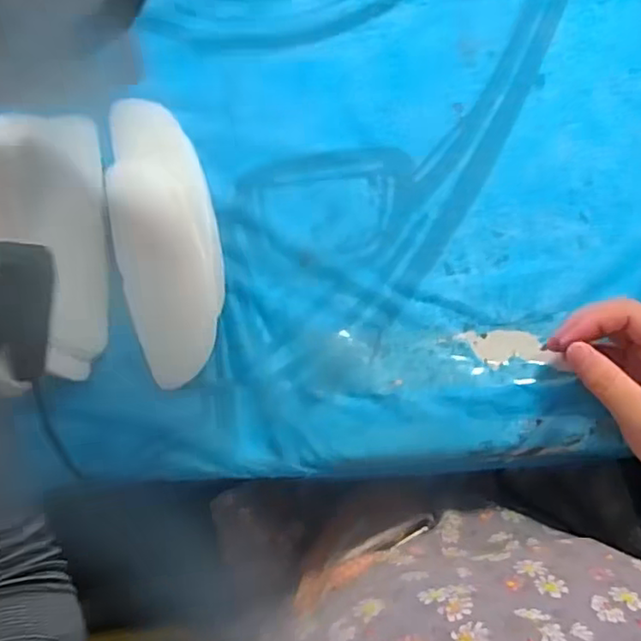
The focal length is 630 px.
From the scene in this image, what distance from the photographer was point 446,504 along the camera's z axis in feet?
2.00

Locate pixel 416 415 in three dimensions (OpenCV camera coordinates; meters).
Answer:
(0.068, 0.068, 0.430)

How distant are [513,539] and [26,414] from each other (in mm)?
323

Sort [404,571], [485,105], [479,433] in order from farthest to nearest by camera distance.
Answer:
[485,105]
[479,433]
[404,571]

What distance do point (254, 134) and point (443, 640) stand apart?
1.264ft

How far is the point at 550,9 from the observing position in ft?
1.58

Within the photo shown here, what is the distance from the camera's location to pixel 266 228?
0.49m

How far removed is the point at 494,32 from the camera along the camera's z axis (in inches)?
19.15

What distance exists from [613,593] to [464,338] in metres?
0.20

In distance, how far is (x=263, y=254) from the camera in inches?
19.11

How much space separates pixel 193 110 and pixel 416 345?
0.25m

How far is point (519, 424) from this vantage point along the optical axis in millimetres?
413

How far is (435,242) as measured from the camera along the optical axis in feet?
1.50

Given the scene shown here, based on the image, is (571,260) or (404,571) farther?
(571,260)

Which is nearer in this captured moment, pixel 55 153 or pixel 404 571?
pixel 404 571

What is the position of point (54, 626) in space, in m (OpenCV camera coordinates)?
(-0.140, 0.163, 0.331)

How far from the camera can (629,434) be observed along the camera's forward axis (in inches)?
13.75

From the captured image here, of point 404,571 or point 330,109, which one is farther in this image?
point 330,109

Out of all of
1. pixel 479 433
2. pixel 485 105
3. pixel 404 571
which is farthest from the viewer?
pixel 485 105

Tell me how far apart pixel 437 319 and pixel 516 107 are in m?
0.17

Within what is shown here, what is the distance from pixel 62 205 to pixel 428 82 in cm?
28.4

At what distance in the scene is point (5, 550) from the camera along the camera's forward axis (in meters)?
0.33

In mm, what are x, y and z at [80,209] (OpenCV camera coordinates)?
(-174, -78, 505)
